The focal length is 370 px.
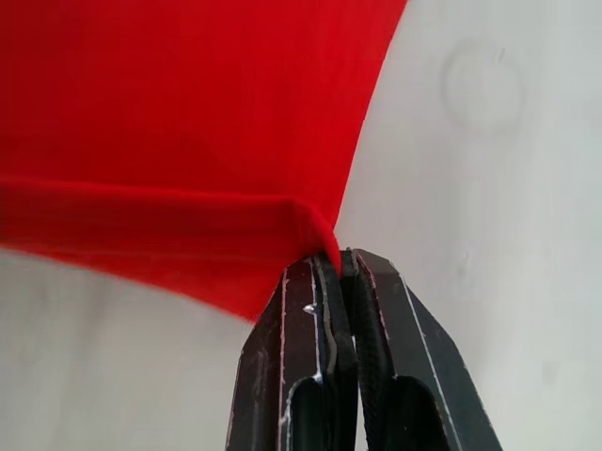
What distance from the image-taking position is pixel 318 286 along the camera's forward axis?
0.074m

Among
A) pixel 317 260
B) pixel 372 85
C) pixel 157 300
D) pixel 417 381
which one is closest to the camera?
pixel 417 381

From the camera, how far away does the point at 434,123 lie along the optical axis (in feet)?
0.510

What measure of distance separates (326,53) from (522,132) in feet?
0.325

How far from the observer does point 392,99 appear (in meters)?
0.149

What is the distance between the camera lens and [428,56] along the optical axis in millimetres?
156

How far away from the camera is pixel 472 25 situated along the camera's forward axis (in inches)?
6.32

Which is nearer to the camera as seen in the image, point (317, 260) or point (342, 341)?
point (342, 341)

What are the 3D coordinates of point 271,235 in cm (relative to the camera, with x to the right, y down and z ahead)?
(-0.8, 0.3, 10.0)

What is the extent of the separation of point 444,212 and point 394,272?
8.8 centimetres

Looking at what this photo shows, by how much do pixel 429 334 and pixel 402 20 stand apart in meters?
0.137

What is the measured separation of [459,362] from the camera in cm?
6.1

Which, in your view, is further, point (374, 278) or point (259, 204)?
point (259, 204)

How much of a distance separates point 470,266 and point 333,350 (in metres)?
0.115

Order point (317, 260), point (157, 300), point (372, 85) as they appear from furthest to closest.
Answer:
point (372, 85) > point (157, 300) > point (317, 260)

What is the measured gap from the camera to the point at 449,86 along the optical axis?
0.519 feet

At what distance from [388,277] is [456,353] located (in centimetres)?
1.9

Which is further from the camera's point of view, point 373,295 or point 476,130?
point 476,130

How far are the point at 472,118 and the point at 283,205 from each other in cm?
10.8

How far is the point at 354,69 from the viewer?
0.139 meters

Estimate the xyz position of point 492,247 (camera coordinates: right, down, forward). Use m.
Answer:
(0.083, 0.010, 0.157)

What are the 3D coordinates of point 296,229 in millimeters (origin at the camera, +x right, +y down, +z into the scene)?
(-1, 1, 99)

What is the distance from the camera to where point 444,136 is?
156 millimetres
